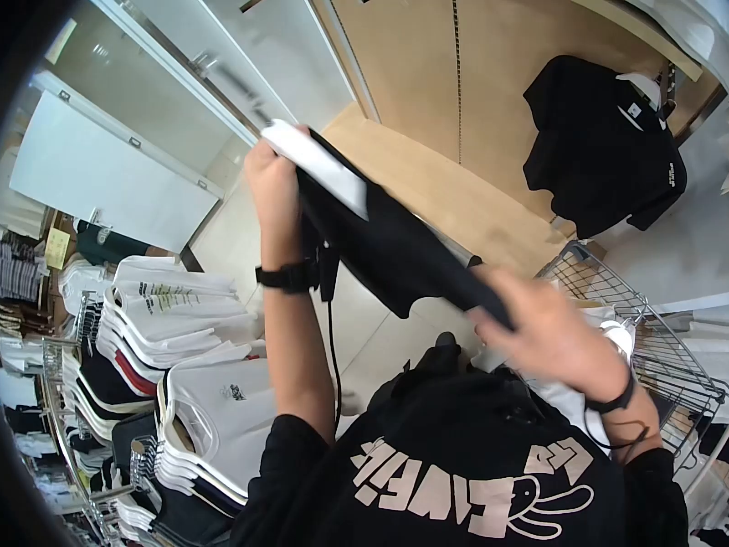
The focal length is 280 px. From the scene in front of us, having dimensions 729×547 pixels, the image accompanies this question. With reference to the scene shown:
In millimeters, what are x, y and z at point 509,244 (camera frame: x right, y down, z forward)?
(735, -157, 1286)

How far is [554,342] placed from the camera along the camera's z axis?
15.9cm

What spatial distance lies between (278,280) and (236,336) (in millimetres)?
891

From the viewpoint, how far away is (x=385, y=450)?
0.20m

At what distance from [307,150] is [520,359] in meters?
0.23

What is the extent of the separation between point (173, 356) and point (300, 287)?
2.332ft

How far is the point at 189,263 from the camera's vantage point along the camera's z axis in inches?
85.03

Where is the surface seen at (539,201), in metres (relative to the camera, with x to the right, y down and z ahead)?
(0.871, -0.379, 1.187)

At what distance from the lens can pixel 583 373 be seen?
0.16 m

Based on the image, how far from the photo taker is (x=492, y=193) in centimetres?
130.3

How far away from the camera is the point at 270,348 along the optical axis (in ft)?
1.07

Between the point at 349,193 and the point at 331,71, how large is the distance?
1.65m

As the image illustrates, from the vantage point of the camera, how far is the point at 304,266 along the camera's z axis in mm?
344

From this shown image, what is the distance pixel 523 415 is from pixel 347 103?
191.4 cm

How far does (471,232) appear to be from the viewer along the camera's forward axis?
1.28m

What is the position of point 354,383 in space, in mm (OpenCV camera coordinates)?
(-71, 623, 1513)

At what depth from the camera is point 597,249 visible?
1.14m

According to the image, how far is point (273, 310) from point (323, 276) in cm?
8.0
